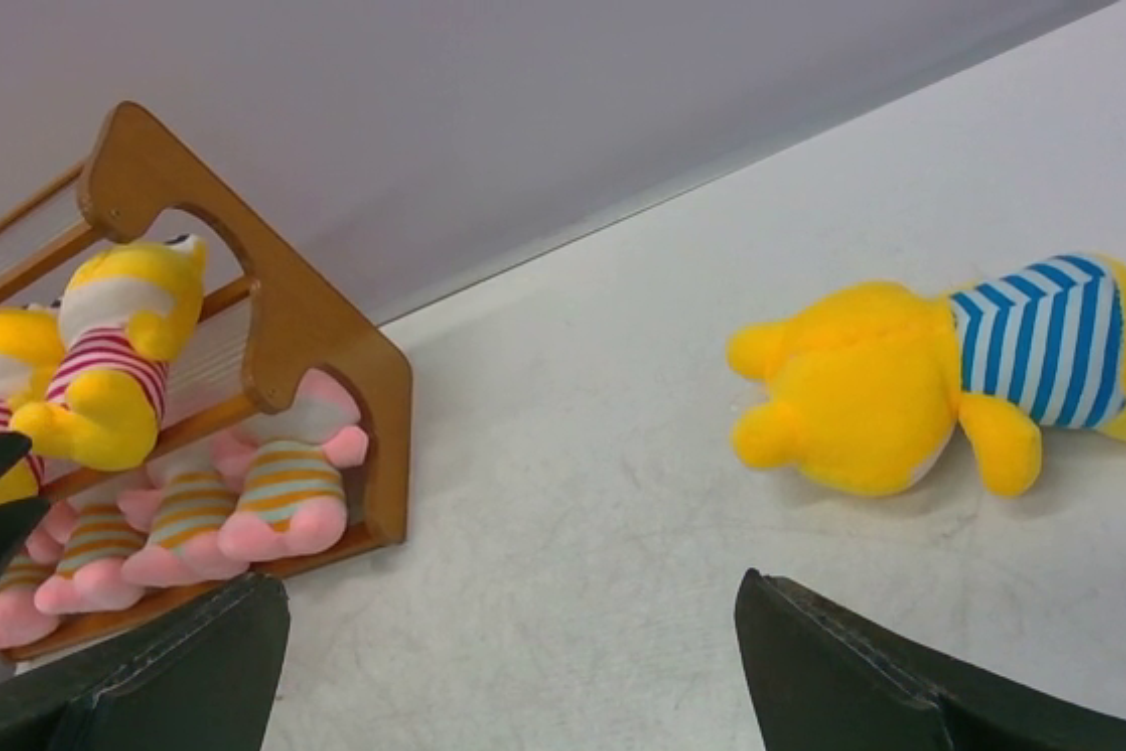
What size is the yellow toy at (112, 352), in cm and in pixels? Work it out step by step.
Actual size ≈ 16.6 cm
Opposite edges: (73, 460), (153, 245)
Apparent size = √((153 - 73)² + (460 - 245)²) = 229 px
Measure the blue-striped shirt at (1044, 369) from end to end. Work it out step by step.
Actual size ≈ 7.8 cm
Opposite edges: (1030, 266), (1053, 426)
Apparent size = √((1053 - 1030)² + (426 - 266)²) = 162 px
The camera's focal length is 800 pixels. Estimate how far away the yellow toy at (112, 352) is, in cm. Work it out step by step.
Depth = focal length · actual size / apparent size = 800 · 16.6 / 229 = 58.0 cm
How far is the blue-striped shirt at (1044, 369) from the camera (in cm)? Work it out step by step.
Depth = focal length · actual size / apparent size = 800 · 7.8 / 162 = 38.5 cm
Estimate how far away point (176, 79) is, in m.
0.579
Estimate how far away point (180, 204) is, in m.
0.505
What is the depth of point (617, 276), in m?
0.637
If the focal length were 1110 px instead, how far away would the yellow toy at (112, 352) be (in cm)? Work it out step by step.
Depth = focal length · actual size / apparent size = 1110 · 16.6 / 229 = 80.5 cm
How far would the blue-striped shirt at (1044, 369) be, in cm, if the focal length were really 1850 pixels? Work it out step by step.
Depth = focal length · actual size / apparent size = 1850 · 7.8 / 162 = 89.1 cm
